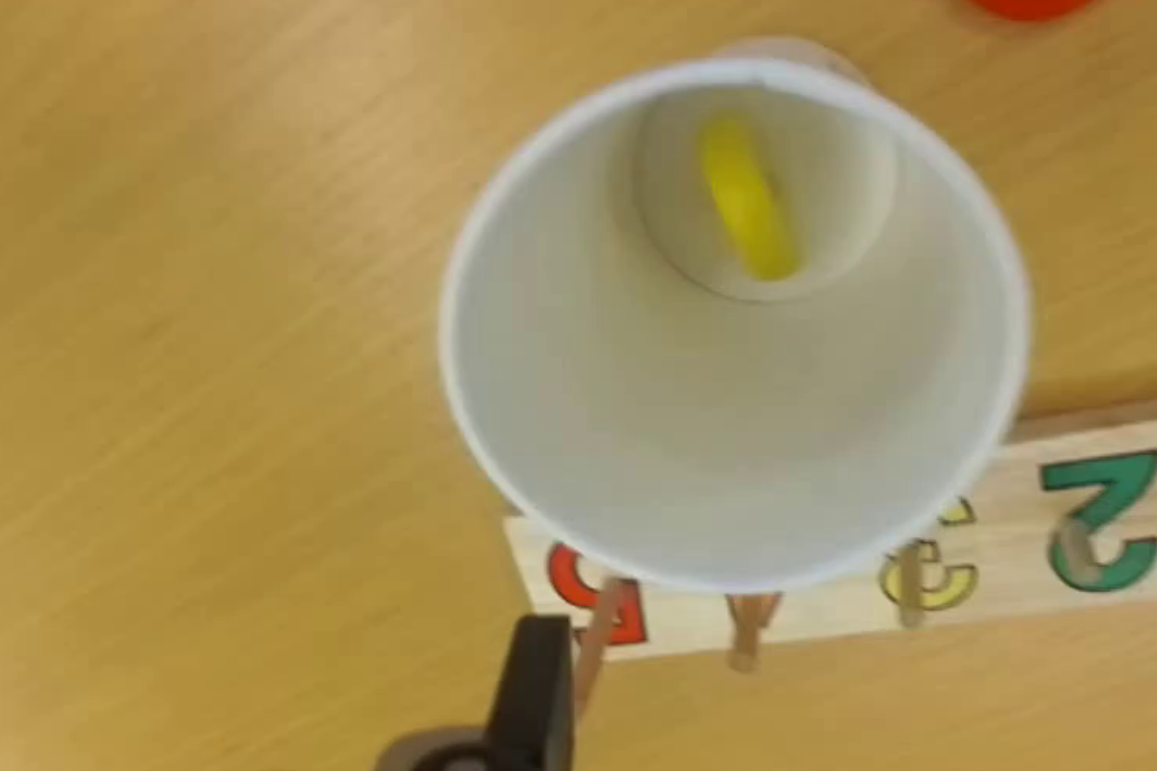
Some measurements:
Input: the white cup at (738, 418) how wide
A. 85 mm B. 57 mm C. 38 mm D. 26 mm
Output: A.
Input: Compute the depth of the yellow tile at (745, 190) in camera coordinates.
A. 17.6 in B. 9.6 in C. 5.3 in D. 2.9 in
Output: B.
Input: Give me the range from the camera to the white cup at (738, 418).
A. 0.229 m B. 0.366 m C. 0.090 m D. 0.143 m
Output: A.
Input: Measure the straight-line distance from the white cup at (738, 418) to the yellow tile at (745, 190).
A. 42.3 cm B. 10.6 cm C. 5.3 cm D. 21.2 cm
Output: C.
